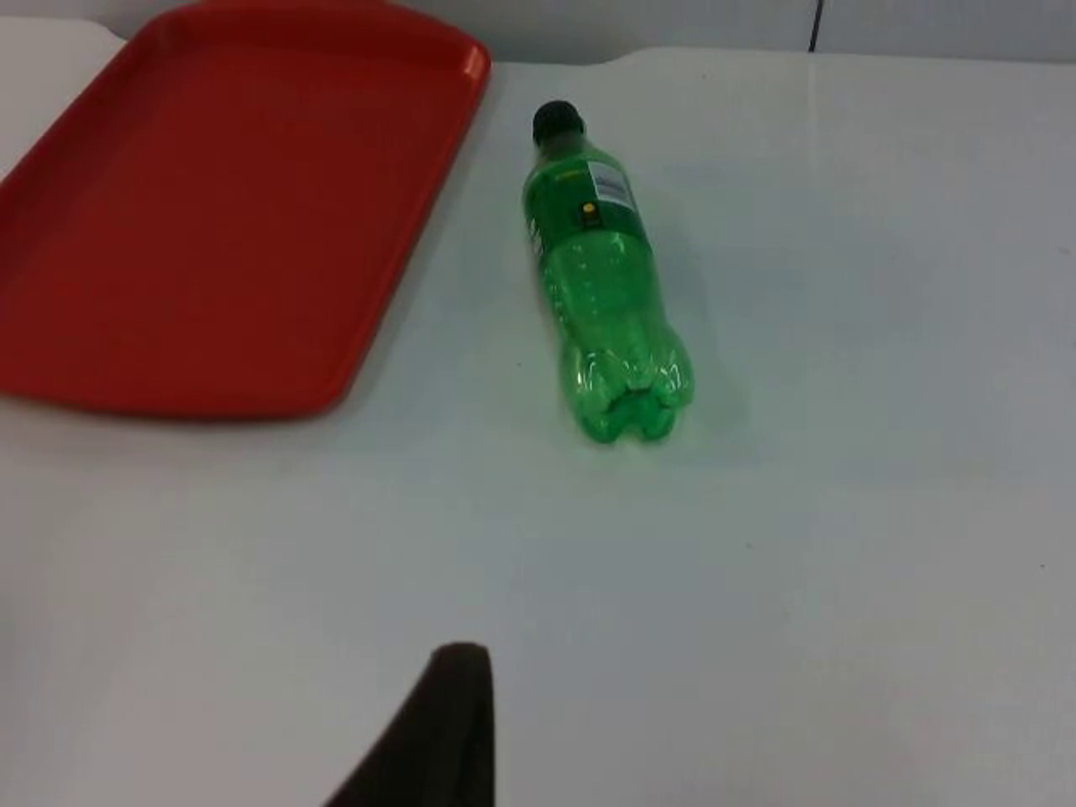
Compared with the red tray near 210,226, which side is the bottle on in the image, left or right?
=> right
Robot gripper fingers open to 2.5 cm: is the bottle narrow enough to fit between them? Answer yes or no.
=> No.
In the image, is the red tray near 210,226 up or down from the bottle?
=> up
